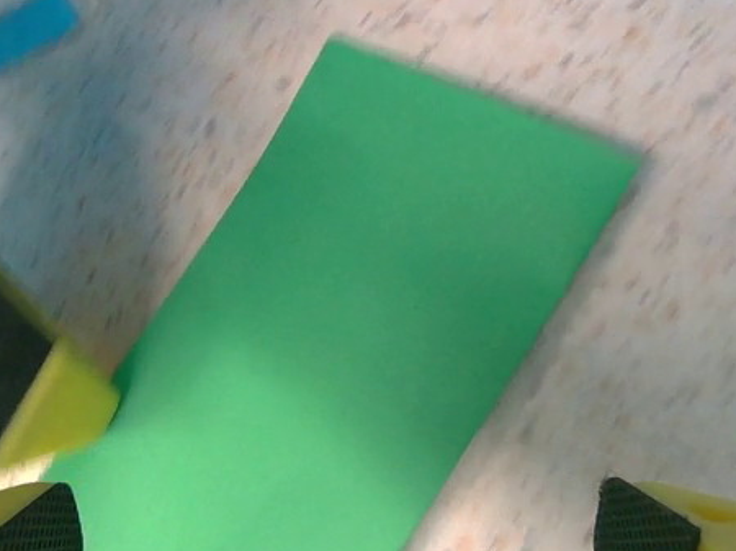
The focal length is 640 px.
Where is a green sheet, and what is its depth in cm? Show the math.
Pixel: (360, 353)
Endpoints: (173, 290), (453, 466)
Size in the image = sqrt((453 - 173)^2 + (466 - 290)^2) = 331 px
Physical size ≈ 9.6 cm
Depth = focal length * physical size / size in the image = 640 * 9.6 / 331 = 18.6 cm
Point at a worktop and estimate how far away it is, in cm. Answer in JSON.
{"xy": [720, 43], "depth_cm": 15.9}
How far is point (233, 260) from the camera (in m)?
0.19
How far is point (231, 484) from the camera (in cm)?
18.0
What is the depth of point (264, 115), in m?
0.20
